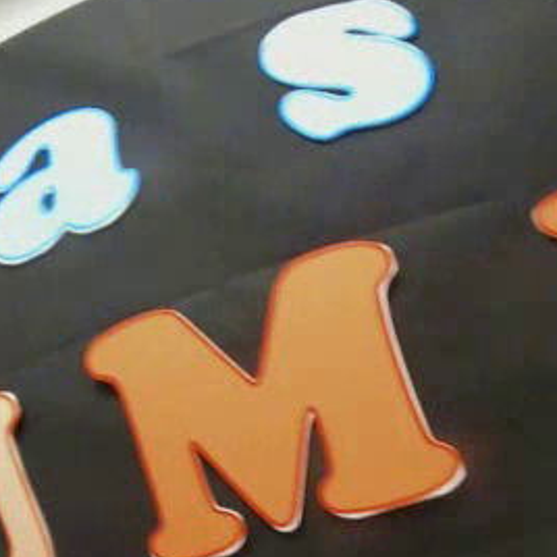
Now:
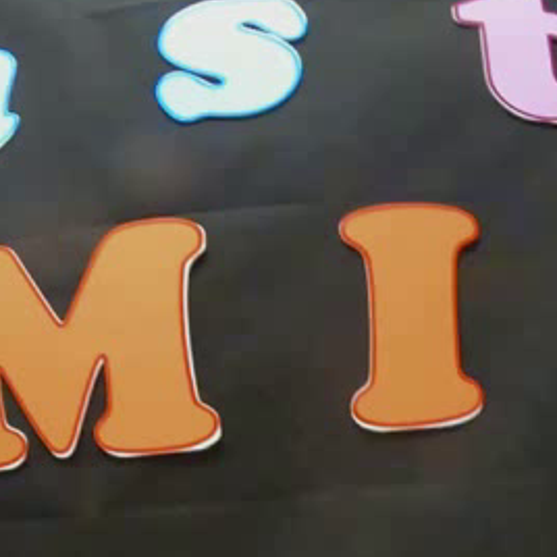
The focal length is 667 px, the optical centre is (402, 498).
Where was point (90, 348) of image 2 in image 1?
[294, 402]
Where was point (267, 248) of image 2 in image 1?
[459, 257]
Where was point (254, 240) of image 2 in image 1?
[443, 250]
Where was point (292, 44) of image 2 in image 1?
[407, 42]
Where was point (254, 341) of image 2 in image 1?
[474, 362]
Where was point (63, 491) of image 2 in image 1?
out of view
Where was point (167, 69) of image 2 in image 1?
[283, 90]
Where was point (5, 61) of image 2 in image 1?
[97, 118]
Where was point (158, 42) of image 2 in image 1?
[262, 66]
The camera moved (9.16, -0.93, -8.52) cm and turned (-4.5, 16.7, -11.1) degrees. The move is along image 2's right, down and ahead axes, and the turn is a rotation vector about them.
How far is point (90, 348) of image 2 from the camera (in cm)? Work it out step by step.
Match in image 1: (294, 402)
Lens distortion: too large to triangulate
Depth ≈ 69.6 cm
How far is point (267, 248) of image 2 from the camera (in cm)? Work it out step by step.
Match in image 1: (459, 257)
Lens distortion: too large to triangulate
Depth ≈ 71.2 cm
